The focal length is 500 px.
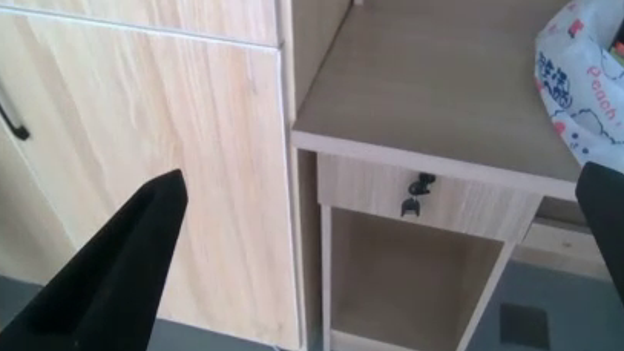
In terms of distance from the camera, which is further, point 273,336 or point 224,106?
point 273,336

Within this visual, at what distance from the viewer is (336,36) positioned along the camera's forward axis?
2.279 feet

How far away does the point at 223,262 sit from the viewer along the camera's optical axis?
794 millimetres

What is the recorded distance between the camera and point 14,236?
91.5 centimetres

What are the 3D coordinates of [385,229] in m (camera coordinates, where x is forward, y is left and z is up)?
(1.074, -0.159, -0.118)

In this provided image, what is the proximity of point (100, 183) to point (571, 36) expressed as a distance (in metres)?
0.633

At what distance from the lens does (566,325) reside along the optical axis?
40.47 inches

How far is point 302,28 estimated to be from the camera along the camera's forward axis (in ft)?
1.770

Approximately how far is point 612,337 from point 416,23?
790 mm

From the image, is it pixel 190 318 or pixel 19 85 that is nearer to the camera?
pixel 19 85

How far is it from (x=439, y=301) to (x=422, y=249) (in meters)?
0.120

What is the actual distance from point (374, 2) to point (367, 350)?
631 mm

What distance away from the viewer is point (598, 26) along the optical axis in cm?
62.5

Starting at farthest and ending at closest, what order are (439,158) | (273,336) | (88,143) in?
1. (273,336)
2. (88,143)
3. (439,158)

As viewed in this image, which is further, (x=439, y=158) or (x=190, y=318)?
(x=190, y=318)

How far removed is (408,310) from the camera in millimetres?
958

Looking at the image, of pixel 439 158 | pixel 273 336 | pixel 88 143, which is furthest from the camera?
pixel 273 336

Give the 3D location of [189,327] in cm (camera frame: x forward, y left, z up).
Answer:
(104.2, 25.4, -31.8)

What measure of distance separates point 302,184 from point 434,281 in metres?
0.471

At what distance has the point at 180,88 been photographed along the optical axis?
1.868 feet

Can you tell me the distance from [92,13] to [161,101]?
0.113 metres

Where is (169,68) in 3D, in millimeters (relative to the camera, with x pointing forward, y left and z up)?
(555, 152, 113)

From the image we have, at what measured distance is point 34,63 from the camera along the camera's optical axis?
602 millimetres
